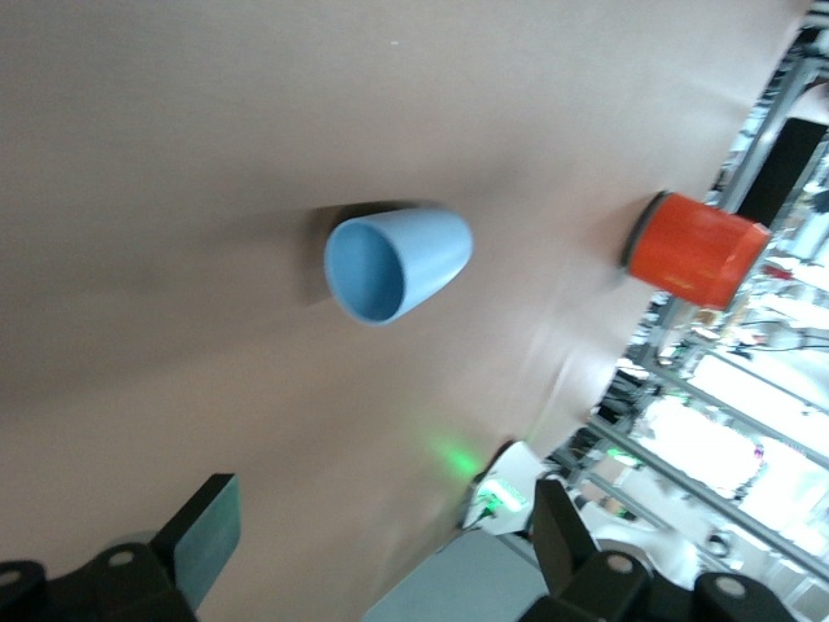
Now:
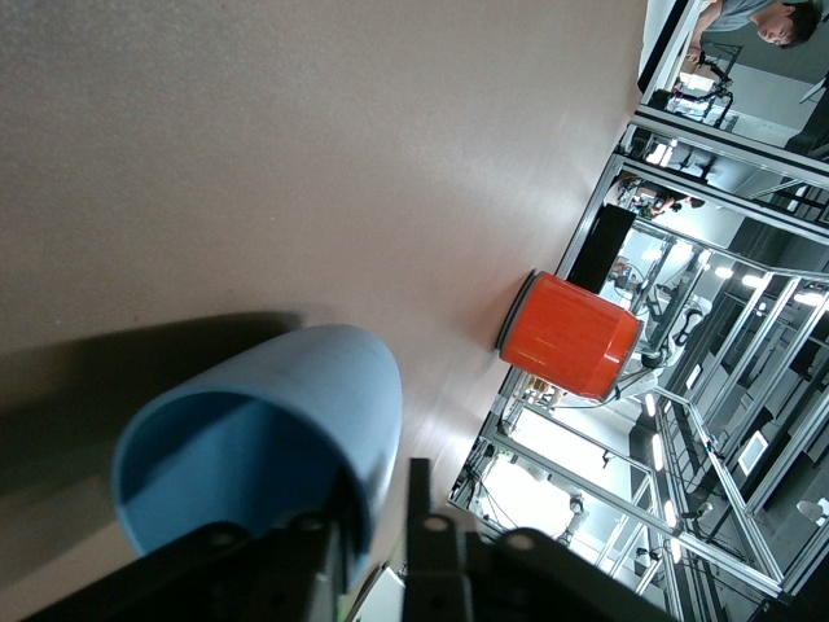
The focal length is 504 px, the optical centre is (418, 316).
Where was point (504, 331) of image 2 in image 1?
[628, 248]
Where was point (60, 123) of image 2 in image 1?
[319, 122]
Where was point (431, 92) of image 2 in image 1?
[492, 69]
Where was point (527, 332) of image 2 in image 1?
[651, 247]
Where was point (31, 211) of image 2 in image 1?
[311, 153]
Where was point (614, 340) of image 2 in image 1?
[738, 252]
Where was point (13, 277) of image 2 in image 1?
[306, 176]
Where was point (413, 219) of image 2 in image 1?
[493, 148]
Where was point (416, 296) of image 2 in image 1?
[507, 202]
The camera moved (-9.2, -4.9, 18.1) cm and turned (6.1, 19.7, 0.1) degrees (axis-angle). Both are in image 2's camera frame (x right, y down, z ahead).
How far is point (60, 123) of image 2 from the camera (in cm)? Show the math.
In image 1: (319, 122)
Lens distortion: small
With the camera's turn undone = (319, 122) rotated by (-6.1, -19.7, -0.1) degrees = (125, 160)
Disparity in x = 125 − 60 = 65 px
Pixels from centre = 125 − 418 = -293 px
Depth = (focal length × move right − pixels from centre × move ahead) / disparity = (504 × (-9.2) − (-293) × 18.1) / 65 = (-4636.8 − (-5303.3)) / 65 = 666.5 / 65 = 10.3 cm
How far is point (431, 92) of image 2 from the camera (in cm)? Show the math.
In image 1: (492, 69)
Lens distortion: small
With the camera's turn undone = (492, 69) rotated by (-6.1, -19.7, -0.1) degrees = (317, 131)
Disparity in x = 317 − 431 = -114 px
Pixels from centre = 317 − 418 = -101 px
Depth = (focal length × move right − pixels from centre × move ahead) / disparity = (504 × (-9.2) − (-101) × 18.1) / (-114) = (-4636.8 − (-1828.1)) / (-114) = -2808.7 / (-114) = 24.6 cm
